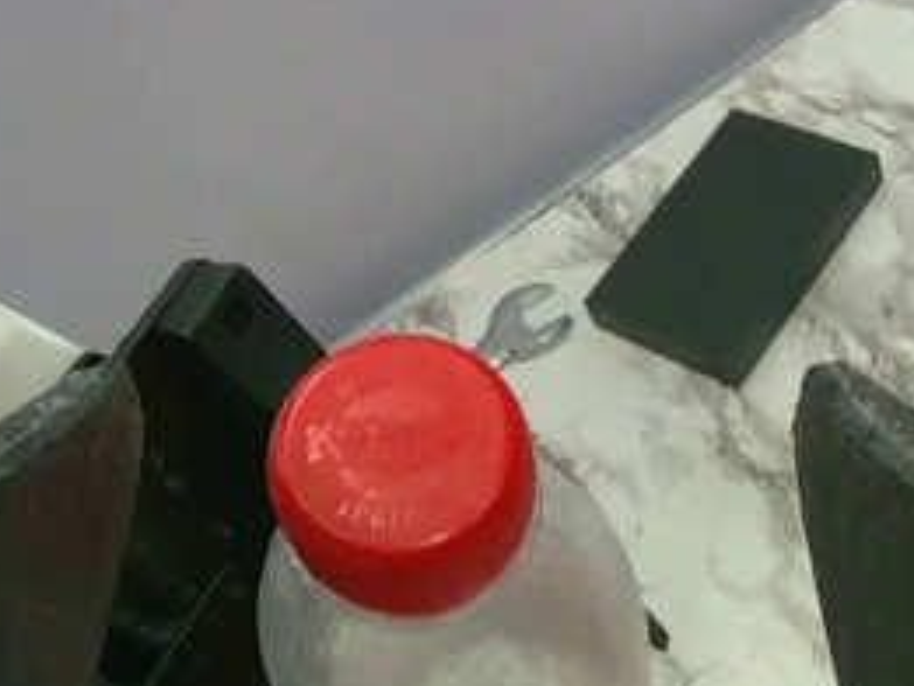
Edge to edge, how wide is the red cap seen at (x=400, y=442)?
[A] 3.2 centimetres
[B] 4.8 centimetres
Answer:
[A] 3.2 centimetres
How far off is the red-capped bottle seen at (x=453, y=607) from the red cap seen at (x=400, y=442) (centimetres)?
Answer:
2.3 centimetres
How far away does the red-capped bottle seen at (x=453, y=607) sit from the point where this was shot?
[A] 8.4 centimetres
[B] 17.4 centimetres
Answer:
[B] 17.4 centimetres
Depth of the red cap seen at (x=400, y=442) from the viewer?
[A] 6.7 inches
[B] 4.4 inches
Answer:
[A] 6.7 inches
